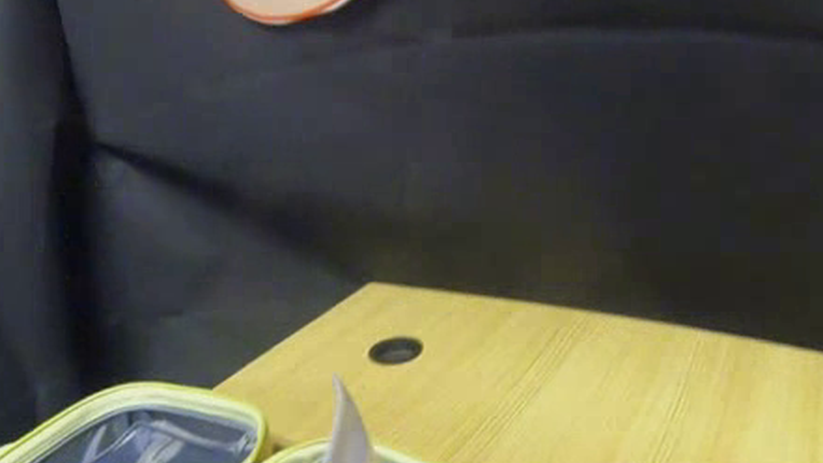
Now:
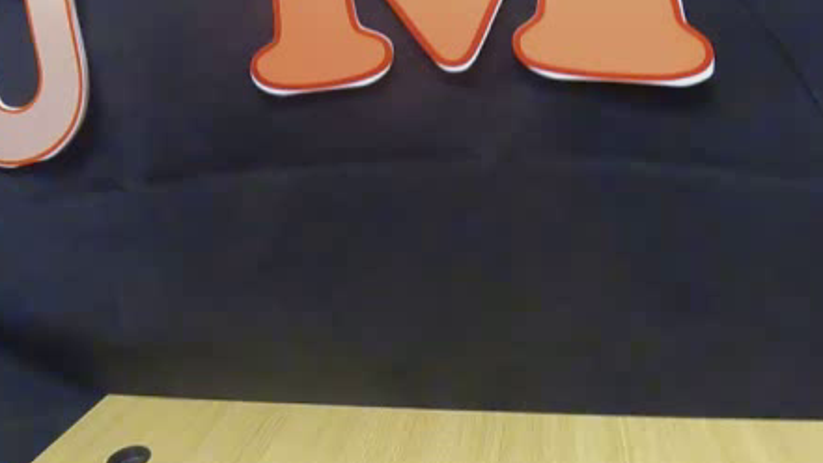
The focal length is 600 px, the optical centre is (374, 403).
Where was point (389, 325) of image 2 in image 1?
[738, 231]
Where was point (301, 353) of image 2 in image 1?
[627, 254]
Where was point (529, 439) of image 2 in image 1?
out of view
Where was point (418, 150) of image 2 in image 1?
[790, 28]
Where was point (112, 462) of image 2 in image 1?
[376, 351]
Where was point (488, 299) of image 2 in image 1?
out of view
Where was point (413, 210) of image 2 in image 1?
[783, 95]
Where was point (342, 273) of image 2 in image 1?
[694, 160]
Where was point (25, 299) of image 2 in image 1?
[292, 171]
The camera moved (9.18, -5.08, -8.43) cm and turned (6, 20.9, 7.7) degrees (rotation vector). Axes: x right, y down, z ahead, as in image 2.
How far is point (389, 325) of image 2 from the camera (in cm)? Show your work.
In image 1: (738, 231)
Lens distortion: too large to triangulate
Depth ≈ 56.4 cm
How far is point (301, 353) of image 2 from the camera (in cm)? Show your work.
In image 1: (627, 254)
Lens distortion: too large to triangulate
Depth ≈ 61.5 cm
